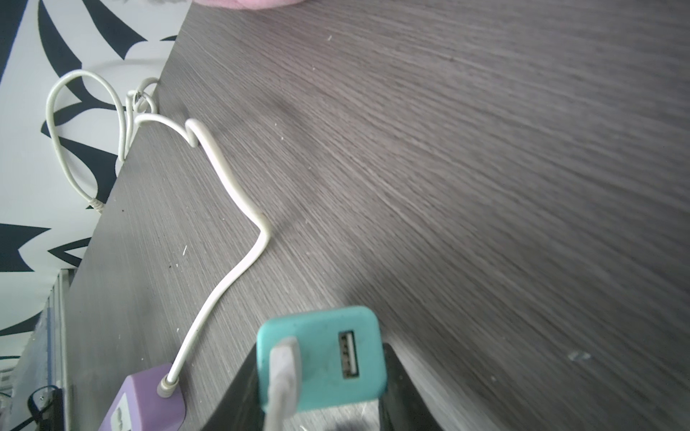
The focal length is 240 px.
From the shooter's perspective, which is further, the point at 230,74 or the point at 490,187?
the point at 230,74

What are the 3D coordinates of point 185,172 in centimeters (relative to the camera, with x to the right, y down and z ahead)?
(-15.8, -4.5, 25.9)

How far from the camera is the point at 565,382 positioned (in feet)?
0.278

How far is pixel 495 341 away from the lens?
0.097 m

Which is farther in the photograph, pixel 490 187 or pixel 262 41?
pixel 262 41

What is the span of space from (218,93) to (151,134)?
0.160m

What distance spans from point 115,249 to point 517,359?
447 mm

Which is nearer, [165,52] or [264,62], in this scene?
[264,62]

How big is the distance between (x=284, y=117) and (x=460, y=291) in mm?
158

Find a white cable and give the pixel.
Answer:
[283, 372]

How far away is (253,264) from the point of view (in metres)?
0.180

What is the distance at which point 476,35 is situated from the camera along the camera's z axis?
0.119 metres

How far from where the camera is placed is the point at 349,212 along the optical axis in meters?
0.142

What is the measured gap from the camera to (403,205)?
12.6 centimetres

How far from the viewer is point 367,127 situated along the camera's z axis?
145mm

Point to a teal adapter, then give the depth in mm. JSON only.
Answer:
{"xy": [324, 358], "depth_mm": 73}

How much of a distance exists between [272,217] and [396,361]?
0.408 ft

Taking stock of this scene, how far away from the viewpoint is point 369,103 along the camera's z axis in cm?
14.6

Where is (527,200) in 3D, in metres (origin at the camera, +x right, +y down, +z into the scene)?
(0.079, -0.006, 0.098)
